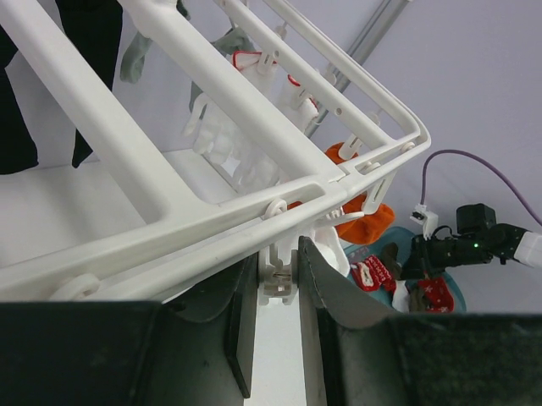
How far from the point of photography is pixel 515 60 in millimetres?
632

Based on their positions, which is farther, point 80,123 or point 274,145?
point 274,145

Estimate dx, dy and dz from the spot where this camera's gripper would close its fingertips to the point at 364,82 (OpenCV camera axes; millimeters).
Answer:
(74, -121, 128)

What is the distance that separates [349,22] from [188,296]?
80.1 cm

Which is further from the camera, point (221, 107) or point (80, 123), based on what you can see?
point (221, 107)

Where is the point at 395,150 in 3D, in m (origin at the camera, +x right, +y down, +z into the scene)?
(0.086, -0.038, 0.235)

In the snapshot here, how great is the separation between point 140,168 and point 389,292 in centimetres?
76.9

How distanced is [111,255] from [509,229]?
0.697m

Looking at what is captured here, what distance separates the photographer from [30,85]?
0.427 m

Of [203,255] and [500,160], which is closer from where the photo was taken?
[203,255]

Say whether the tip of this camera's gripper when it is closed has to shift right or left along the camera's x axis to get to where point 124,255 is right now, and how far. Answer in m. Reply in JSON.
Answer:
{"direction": "left", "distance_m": 0.037}

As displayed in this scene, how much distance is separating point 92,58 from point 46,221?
0.284m

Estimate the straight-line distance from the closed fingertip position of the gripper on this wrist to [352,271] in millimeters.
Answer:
629

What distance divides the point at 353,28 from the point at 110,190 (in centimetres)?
63.8

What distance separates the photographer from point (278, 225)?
0.372 ft

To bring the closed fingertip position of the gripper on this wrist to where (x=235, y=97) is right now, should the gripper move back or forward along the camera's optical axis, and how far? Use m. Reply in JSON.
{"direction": "forward", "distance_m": 0.026}

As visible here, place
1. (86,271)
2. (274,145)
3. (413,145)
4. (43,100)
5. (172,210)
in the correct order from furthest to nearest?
(43,100), (413,145), (274,145), (172,210), (86,271)

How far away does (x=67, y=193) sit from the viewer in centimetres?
53.2

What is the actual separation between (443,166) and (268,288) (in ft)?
2.515

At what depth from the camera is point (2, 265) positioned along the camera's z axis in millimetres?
427

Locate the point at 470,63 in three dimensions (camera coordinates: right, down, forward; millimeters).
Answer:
(407, -293, 682)

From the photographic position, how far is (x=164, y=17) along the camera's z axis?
0.635 ft

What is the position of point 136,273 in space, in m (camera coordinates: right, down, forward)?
(-0.035, 0.018, 0.083)

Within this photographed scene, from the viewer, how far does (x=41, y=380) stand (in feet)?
0.101

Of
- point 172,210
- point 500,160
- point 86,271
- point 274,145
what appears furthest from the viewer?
point 500,160

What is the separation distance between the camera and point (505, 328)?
33 millimetres

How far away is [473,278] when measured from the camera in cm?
78.4
